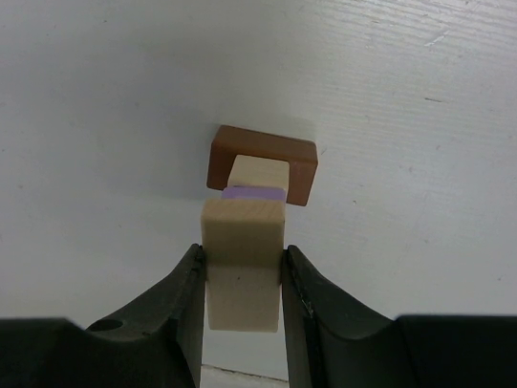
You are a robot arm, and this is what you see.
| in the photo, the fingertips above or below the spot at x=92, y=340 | above |
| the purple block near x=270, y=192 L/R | right |
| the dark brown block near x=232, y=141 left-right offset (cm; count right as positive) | -0.7 |
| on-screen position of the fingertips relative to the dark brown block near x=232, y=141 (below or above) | below |
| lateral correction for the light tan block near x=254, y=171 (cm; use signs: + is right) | +0.5 |
